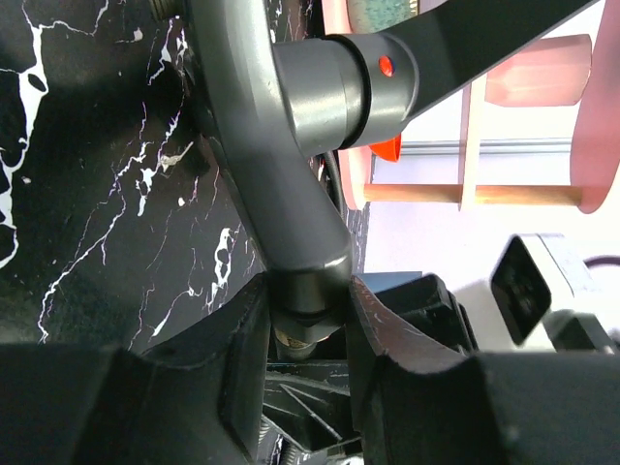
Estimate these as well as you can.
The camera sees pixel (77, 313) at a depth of 0.16 metres.
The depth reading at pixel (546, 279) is 0.16 metres.
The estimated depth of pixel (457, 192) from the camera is 0.58 metres.
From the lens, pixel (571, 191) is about 0.54 metres away.
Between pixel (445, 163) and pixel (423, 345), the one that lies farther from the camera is pixel (445, 163).
